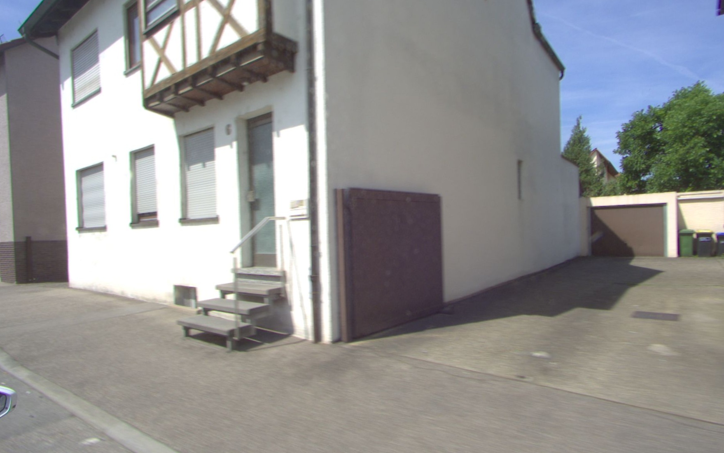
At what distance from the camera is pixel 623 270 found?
12.6 m

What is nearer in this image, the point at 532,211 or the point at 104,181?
the point at 104,181

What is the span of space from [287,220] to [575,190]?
15590 millimetres

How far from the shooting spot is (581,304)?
730 cm

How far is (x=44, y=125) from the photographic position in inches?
495

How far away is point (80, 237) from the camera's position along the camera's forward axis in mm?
10244

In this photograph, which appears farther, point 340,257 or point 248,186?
point 248,186

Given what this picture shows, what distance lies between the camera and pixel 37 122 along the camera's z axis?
42.2 feet

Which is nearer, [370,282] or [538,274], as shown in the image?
[370,282]

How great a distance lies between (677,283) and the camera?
32.2ft

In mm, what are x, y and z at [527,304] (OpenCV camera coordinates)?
(3043, 1387, 7316)

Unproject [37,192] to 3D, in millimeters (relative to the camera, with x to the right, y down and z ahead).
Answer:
(-9948, -986, 12768)

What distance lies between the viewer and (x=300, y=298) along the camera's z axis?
523 cm

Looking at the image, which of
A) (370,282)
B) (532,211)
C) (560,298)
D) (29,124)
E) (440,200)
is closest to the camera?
(370,282)

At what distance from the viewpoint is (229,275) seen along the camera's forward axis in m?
6.21

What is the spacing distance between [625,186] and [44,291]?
4014 centimetres

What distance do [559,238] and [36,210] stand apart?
17.0 m

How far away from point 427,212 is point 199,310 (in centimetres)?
401

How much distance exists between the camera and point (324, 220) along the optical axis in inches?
194

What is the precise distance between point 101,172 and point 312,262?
7.34 m

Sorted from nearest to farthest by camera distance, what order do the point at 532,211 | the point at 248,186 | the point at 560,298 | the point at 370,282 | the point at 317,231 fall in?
the point at 317,231
the point at 370,282
the point at 248,186
the point at 560,298
the point at 532,211

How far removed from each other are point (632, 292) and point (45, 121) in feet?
55.8

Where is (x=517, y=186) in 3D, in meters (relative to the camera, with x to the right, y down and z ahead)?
(4.05, -1.01, 10.38)
